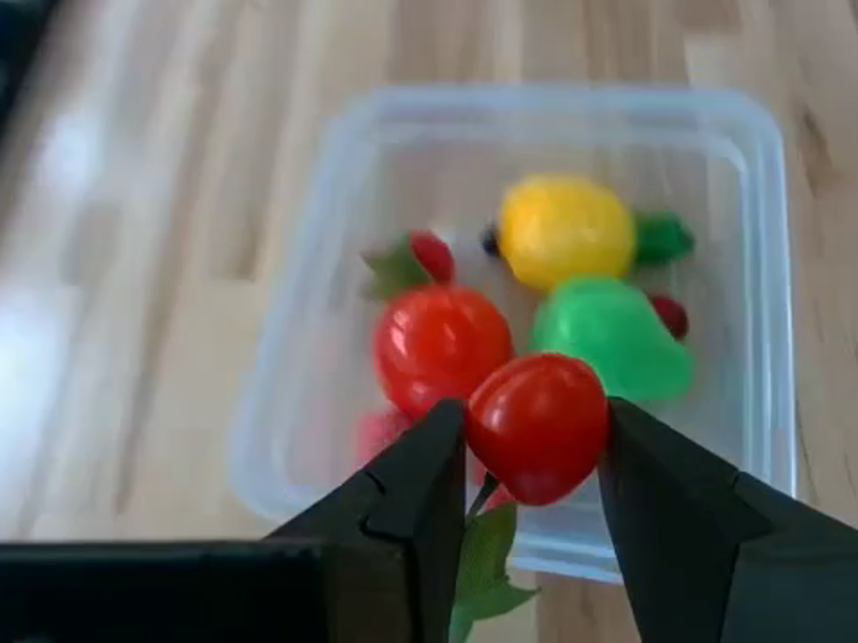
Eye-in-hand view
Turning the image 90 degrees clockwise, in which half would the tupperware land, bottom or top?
Bottom
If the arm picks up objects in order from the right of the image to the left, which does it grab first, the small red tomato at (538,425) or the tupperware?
The tupperware
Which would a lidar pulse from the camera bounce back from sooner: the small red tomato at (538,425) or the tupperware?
The small red tomato
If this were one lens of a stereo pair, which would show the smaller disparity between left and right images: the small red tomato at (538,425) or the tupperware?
The tupperware
